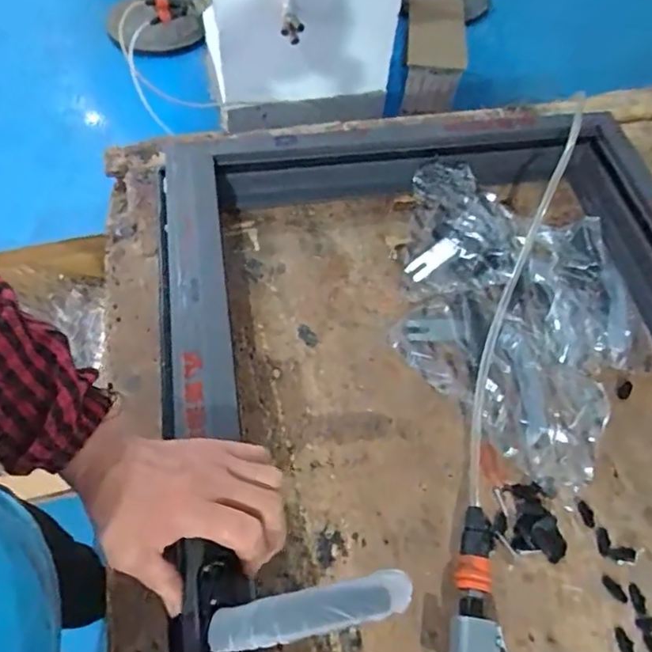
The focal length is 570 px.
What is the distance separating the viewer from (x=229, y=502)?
1.230 feet

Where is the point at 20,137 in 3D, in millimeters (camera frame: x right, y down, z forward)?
(-1207, -747, 2191)

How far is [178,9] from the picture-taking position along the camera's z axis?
4.801 feet

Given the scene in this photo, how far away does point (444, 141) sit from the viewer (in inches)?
25.56

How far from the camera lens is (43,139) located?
7.149 feet

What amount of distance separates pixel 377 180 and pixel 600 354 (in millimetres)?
313

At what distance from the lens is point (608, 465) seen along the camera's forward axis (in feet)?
1.71

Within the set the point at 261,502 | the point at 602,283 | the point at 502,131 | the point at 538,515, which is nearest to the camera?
the point at 261,502

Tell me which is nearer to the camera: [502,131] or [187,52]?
[502,131]

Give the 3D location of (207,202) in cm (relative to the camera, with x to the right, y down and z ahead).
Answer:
(-12.4, -12.8, 58.5)

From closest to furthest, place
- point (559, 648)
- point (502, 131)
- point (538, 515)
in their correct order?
point (559, 648)
point (538, 515)
point (502, 131)

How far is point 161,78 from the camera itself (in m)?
2.08

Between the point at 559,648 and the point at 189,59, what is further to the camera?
the point at 189,59

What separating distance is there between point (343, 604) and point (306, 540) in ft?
0.46

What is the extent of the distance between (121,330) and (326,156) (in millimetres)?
296

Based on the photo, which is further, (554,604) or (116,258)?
(116,258)

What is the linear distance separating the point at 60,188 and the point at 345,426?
2108 mm

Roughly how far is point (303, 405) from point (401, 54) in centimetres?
145.8

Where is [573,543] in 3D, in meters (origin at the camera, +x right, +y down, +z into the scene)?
(0.207, 0.182, 0.487)

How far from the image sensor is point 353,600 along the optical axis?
34.0cm

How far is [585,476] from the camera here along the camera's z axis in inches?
19.83

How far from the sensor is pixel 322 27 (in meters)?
1.47

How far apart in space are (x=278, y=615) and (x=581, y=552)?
0.932 feet
